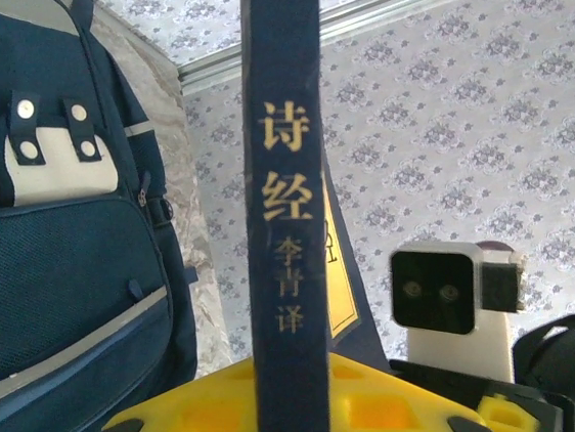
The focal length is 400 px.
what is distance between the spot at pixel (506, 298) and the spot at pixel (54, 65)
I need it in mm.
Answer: around 387 millimeters
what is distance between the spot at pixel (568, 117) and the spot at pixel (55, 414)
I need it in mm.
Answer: around 799 millimeters
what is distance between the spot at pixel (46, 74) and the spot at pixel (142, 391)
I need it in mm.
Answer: around 288 millimeters
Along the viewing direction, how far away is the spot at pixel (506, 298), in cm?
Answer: around 16.7 centimeters
